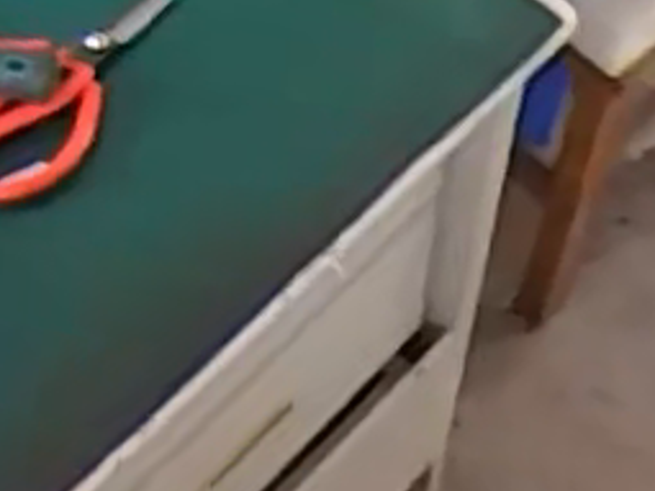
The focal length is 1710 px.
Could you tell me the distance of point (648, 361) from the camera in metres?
1.609

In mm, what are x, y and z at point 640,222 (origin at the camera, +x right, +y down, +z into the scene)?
(307, -23, 1657)

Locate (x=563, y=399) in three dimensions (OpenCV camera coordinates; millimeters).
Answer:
(218, 142, 1569)

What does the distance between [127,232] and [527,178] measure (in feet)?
2.381

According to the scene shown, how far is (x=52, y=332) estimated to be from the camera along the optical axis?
795 millimetres

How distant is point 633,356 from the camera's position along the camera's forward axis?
1.607m

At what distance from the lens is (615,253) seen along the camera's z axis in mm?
1648

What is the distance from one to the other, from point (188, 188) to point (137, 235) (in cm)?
3.4

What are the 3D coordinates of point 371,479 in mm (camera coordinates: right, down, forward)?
(30, 162, 1184)

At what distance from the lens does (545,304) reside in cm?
155.7

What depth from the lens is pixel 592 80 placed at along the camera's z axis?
4.102ft

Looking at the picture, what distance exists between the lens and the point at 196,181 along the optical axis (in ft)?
2.756

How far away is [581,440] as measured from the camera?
154.8 cm

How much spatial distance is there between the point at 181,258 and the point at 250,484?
32.5cm

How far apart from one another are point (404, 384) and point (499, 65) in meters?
0.365

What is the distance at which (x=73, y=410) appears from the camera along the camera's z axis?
76.6 cm
